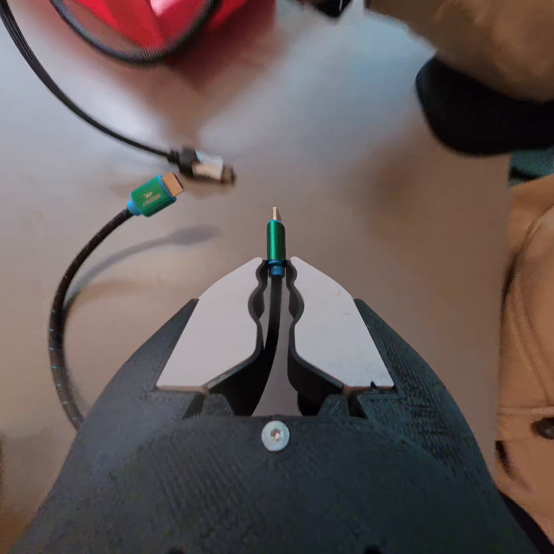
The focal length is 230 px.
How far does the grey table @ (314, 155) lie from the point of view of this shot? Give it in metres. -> Approximately 0.235 metres.
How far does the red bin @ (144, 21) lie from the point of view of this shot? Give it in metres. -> Approximately 0.201 metres.
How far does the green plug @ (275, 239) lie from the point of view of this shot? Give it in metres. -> Approximately 0.133 metres.
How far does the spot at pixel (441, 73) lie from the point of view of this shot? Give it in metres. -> Approximately 0.247 metres.
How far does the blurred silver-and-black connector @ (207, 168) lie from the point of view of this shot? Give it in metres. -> Approximately 0.201 metres.
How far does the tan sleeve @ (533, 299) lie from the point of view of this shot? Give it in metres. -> Approximately 0.198 metres.
